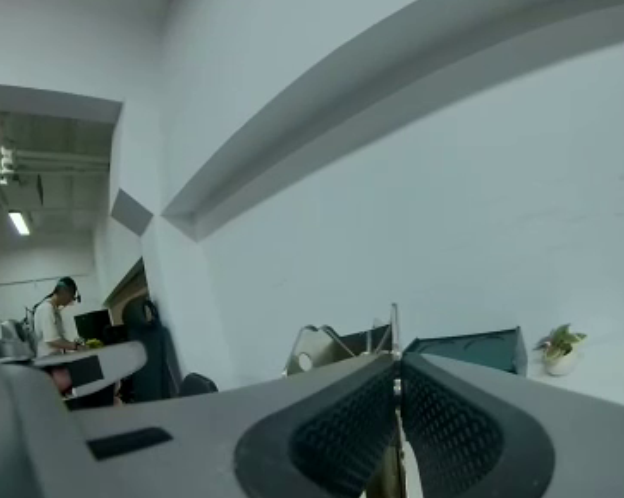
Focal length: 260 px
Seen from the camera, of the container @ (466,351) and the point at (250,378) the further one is the point at (250,378).
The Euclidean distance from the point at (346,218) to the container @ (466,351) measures 17.0 inches.
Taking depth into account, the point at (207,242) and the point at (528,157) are 51.6 inches apart.
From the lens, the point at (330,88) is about 23.2 inches away.
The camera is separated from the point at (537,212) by 14.0 inches.
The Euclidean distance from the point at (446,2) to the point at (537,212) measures 17.8 inches.
